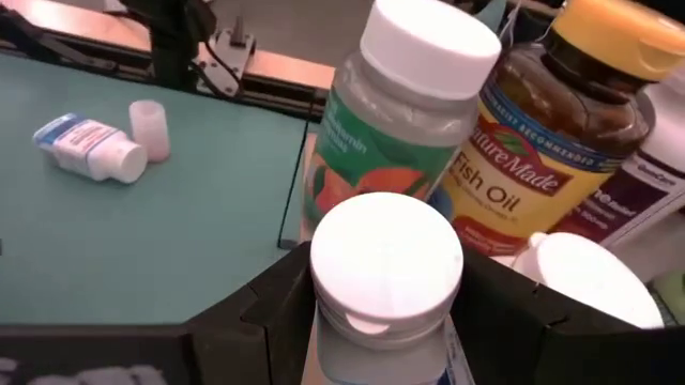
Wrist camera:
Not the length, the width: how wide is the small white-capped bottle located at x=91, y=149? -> I'd put it at 2.1 in.
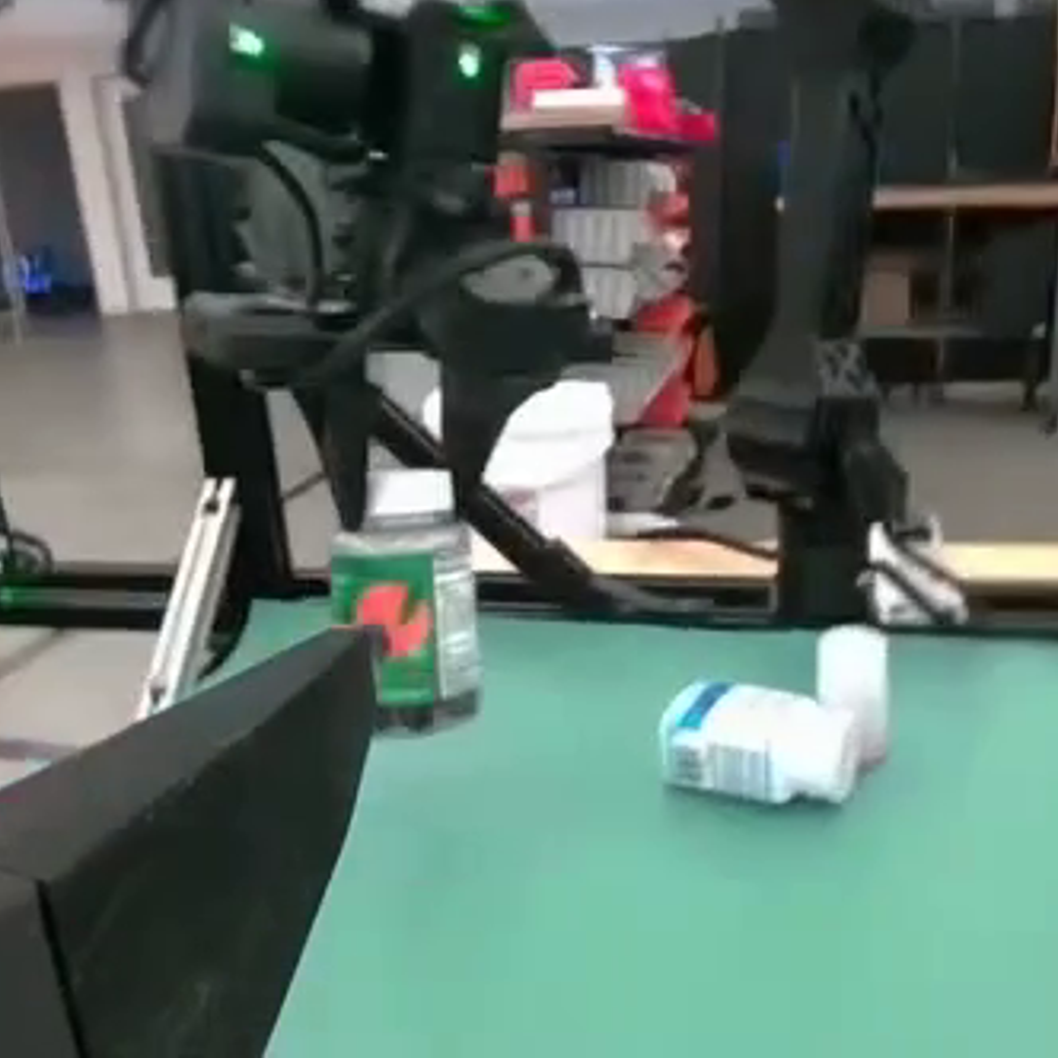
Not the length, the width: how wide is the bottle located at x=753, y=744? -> I'd put it at 1.9 in.
